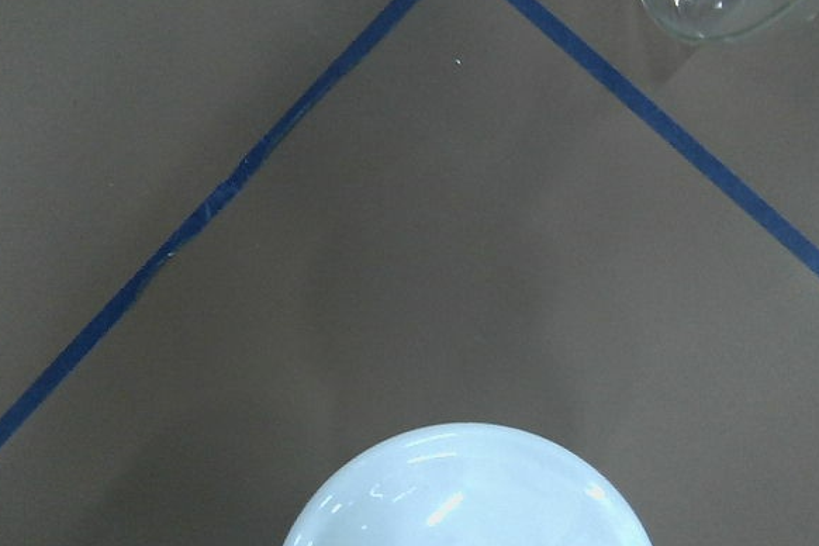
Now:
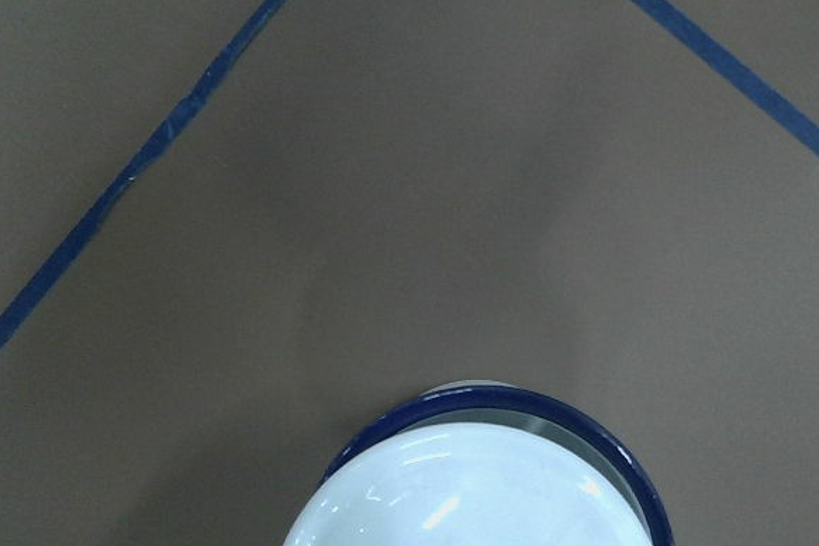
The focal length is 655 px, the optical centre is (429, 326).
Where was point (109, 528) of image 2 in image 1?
out of view
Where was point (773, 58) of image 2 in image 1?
[760, 169]
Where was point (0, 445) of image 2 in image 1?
[33, 498]
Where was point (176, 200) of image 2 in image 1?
[210, 276]
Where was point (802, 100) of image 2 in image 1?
[786, 209]
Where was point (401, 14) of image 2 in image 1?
[425, 116]
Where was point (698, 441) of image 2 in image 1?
[685, 517]
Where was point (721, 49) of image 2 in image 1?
[714, 160]
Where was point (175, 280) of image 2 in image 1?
[206, 350]
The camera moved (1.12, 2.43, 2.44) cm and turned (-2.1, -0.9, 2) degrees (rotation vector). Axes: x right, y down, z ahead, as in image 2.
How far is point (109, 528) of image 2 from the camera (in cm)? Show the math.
Same point in image 1: out of view, so can't triangulate
Depth ≈ 29.4 cm
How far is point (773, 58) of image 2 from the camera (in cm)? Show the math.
Same point in image 1: (760, 169)
Lens distortion: small
Corrected for the turn = (760, 169) rotated by (2.1, 0.9, -2) degrees = (770, 130)
Parallax in y = 130 − 58 = 72 px
Pixels from centre = 130 − 326 = -196 px
Depth = (focal length × move down − pixels from centre × move ahead) / parallax = (655 × 2.43 − (-196) × 2.44) / 72 = (1591.65 − (-478.24)) / 72 = 2069.89 / 72 = 28.7 cm
